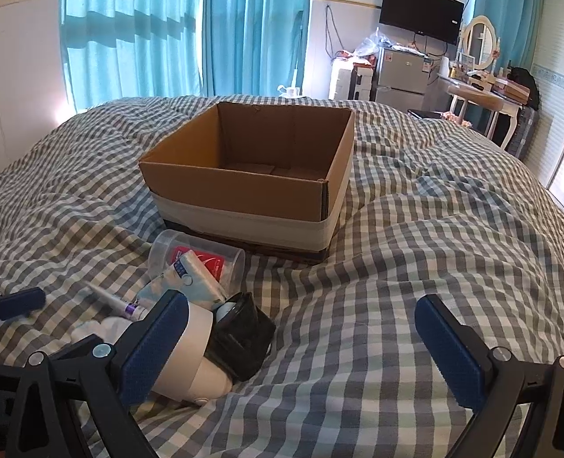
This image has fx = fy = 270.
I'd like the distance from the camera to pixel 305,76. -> 2.10 m
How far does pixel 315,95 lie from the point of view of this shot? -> 2.20 m
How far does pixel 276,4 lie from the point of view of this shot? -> 1.73 m
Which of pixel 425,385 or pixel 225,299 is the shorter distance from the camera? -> pixel 425,385
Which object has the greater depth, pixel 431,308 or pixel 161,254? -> pixel 161,254
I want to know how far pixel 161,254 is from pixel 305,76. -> 2.30 m
